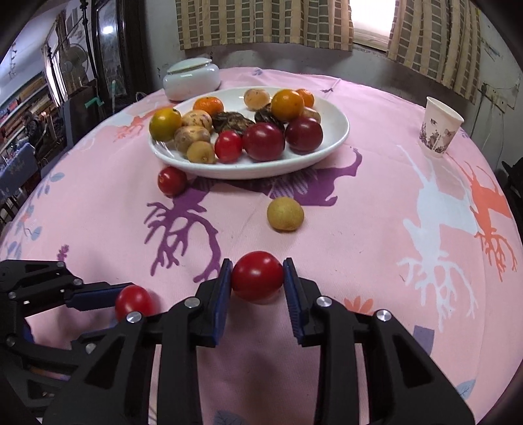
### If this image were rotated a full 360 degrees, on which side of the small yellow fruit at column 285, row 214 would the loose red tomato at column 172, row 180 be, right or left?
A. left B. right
A. left

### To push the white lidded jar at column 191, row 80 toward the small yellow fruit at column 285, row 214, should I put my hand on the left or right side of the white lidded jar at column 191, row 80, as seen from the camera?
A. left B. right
A. left

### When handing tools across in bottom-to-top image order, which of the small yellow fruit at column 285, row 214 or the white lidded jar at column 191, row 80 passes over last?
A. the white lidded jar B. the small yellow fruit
A. the white lidded jar

